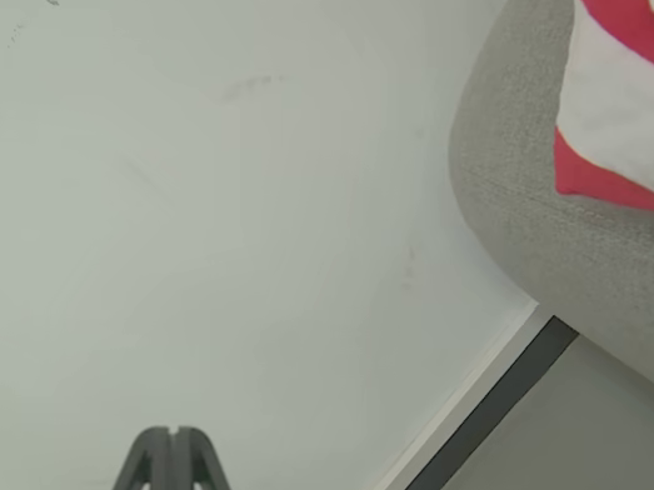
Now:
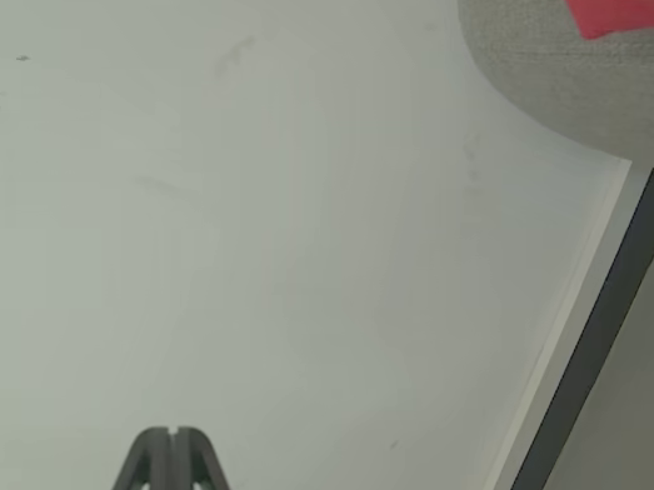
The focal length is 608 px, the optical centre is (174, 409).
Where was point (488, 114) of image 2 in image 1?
[439, 223]
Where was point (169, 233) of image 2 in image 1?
[131, 219]
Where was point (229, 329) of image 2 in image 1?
[155, 329]
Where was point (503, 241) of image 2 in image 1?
[414, 337]
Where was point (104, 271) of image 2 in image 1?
[55, 232]
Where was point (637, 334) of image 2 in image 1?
[492, 453]
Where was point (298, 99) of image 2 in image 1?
[288, 145]
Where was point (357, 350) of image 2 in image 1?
[262, 389]
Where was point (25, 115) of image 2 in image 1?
[32, 52]
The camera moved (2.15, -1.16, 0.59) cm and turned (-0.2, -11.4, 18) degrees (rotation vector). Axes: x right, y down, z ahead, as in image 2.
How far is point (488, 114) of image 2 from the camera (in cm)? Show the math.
Same point in image 1: (439, 223)
Lens distortion: too large to triangulate
Depth by eye ≈ 50.8 cm
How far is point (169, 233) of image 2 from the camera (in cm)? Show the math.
Same point in image 1: (131, 219)
Lens distortion: small
With the camera's turn undone = (131, 219) rotated by (0.2, 11.4, -18) degrees = (193, 221)
Disparity in x = 193 − 169 = 24 px
Pixels from centre = 193 − 174 = 19 px
Depth = (focal length × move right − pixels from centre × move ahead) / disparity = (608 × 2.15 − 19 × 0.59) / 24 = (1307.2 − 11.21) / 24 = 1295.99 / 24 = 54.0 cm
